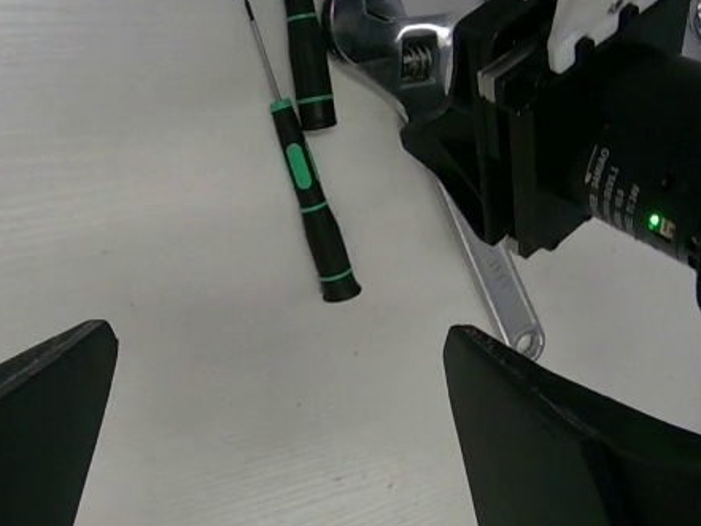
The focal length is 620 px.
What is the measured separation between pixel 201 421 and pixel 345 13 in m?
0.20

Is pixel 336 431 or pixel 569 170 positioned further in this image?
pixel 336 431

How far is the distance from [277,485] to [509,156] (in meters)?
0.21

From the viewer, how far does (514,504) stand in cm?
10.7

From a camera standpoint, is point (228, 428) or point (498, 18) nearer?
point (498, 18)

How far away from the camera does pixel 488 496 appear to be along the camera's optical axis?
12.1 centimetres

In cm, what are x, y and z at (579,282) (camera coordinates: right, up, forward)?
(13.8, -1.2, 38.6)

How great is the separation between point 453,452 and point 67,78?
0.938 feet

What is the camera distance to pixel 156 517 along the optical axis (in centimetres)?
29.4

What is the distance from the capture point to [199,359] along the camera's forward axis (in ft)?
0.94

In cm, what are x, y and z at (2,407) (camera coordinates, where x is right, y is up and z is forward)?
(-5.3, -2.2, 9.1)

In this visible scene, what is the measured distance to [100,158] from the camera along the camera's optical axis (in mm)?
248

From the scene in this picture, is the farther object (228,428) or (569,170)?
(228,428)

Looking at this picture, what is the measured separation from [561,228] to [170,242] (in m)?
0.16

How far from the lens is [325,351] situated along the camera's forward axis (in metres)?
0.32

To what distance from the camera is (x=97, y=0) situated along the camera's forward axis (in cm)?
23.5

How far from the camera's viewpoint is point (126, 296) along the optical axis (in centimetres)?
26.4

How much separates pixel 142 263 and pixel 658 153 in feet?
0.65

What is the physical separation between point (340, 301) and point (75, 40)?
159 millimetres

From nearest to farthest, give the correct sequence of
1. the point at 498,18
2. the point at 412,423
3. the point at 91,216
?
the point at 498,18 < the point at 91,216 < the point at 412,423

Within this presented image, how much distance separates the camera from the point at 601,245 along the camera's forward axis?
1.271 ft

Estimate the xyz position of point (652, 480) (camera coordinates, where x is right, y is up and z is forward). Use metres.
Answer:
(0.031, -0.023, 0.067)

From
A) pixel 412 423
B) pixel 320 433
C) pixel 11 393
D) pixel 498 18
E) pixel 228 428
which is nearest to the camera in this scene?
pixel 11 393
